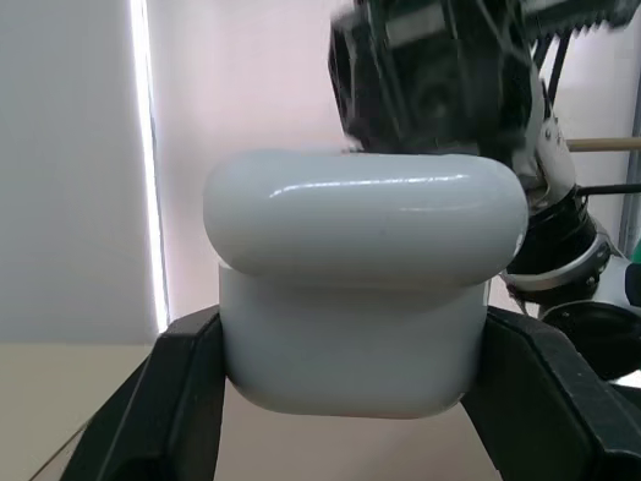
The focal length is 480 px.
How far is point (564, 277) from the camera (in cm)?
30.5
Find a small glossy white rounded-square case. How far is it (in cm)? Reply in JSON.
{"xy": [362, 280], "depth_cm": 7.7}
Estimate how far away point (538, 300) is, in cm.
32.1
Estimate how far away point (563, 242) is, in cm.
29.4
